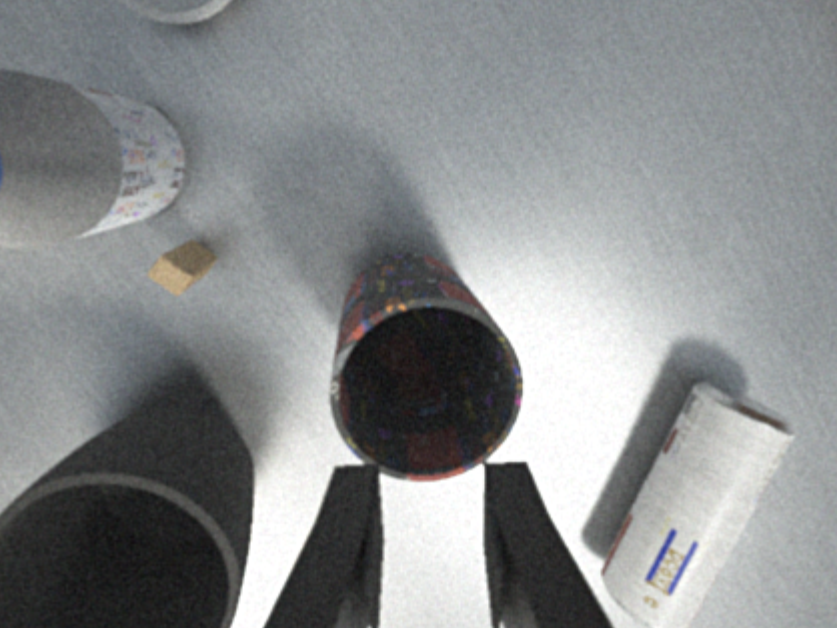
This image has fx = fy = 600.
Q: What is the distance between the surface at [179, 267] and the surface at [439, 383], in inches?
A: 5.5 inches
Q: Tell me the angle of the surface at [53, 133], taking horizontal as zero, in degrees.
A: 62 deg
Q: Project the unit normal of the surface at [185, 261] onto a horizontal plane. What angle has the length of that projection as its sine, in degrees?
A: 89 deg
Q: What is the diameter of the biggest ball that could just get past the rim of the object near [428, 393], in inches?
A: 2.7 inches
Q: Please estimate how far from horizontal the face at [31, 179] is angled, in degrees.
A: 62 deg
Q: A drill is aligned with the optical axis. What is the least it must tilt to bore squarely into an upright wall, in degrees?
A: 74 deg
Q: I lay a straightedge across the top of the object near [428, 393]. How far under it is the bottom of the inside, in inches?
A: 4.1 inches
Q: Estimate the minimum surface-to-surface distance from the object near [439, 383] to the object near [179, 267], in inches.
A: 2.7 inches
